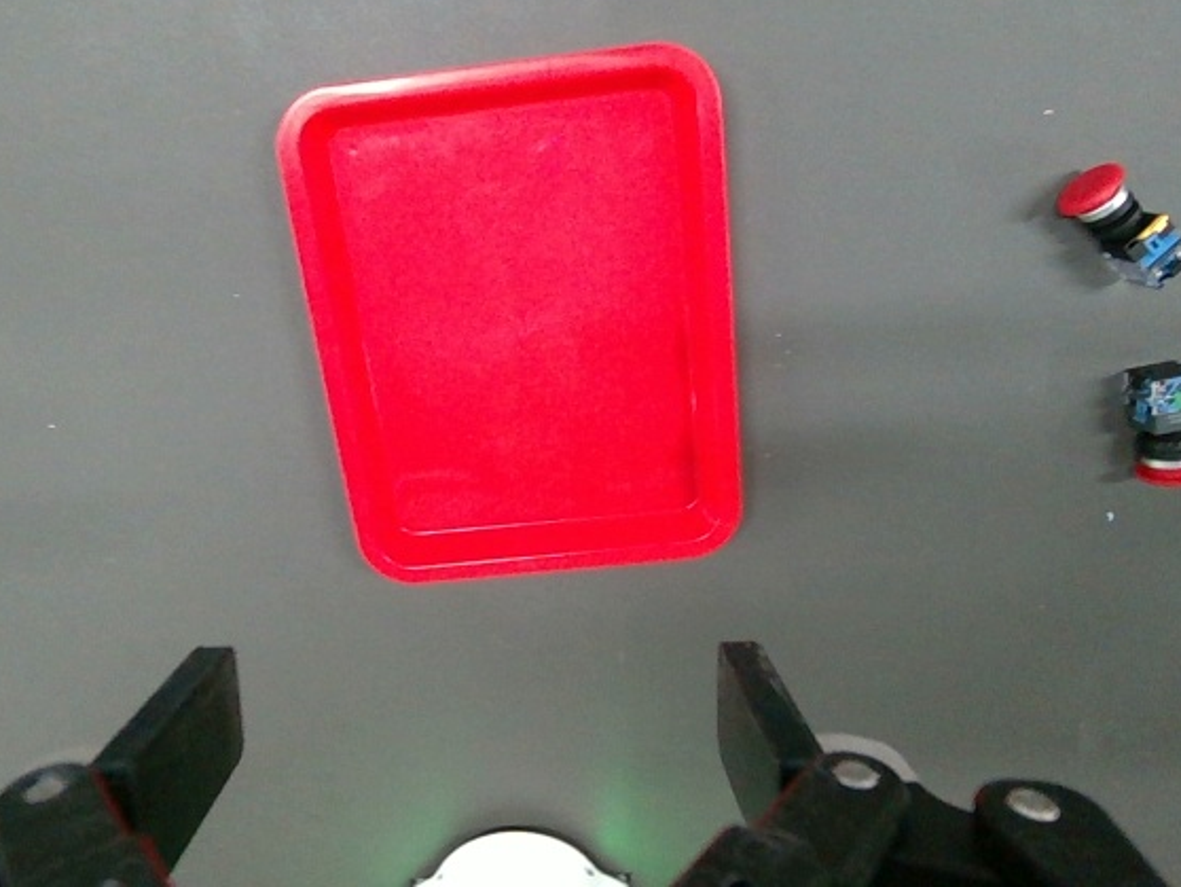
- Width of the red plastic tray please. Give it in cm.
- 26.4cm
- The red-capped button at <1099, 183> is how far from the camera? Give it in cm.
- 49.0cm
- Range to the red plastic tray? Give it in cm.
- 52.8cm
